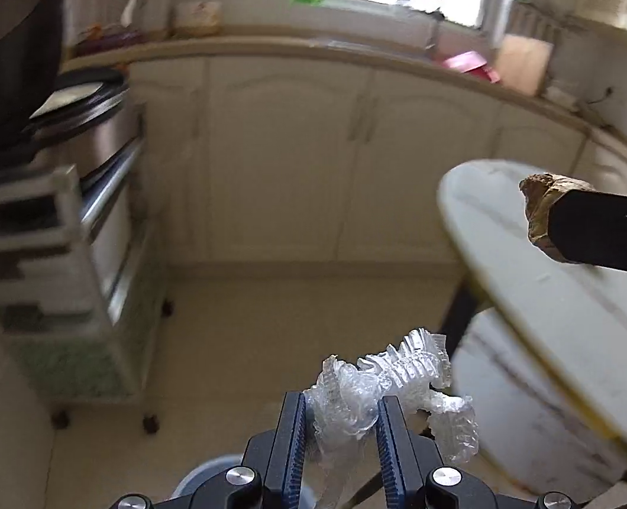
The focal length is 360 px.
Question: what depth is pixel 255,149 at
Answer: 1022 mm

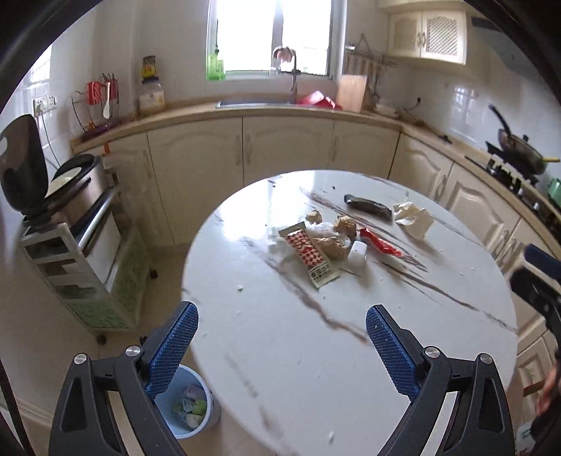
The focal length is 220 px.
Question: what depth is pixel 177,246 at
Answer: 1234 mm

